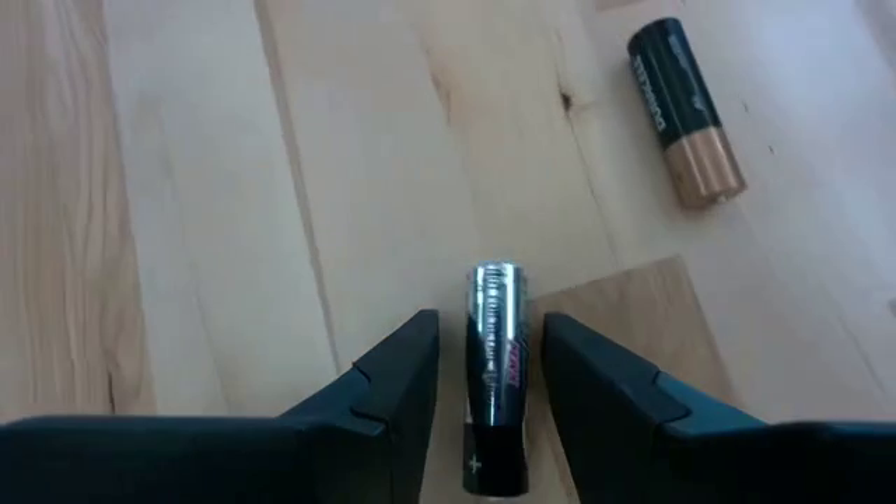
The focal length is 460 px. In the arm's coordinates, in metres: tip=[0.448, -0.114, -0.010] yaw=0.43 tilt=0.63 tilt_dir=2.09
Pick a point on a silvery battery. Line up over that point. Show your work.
Silvery battery: at (499, 356)
Spot straight below the gripper: (493, 335)
Gap right in the picture: about 0.000 m
Gap up in the picture: about -0.007 m
Picture right, in the arm's axes = (cos(yaw), sin(yaw)) = (cos(0.43), sin(0.43)) = (0.909, 0.417)
Picture up, in the arm's axes = (-sin(yaw), cos(yaw)) = (-0.417, 0.909)
Move = gap right * picture right + gap up * picture up = 0.000 * (0.909, 0.417) + (-0.007) * (-0.417, 0.909) = (0.003, -0.006) m
New position = tip + move = (0.448, -0.114) + (0.003, -0.006) = (0.451, -0.120) m
Distance to move = sqrt(0.003^2 + (-0.006)^2) = 0.007 m
Lined up to begin with (within 0.02 m)? 0.007 < 0.02, so yes
